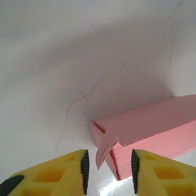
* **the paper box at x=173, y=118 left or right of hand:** right
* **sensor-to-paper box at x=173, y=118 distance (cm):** 15
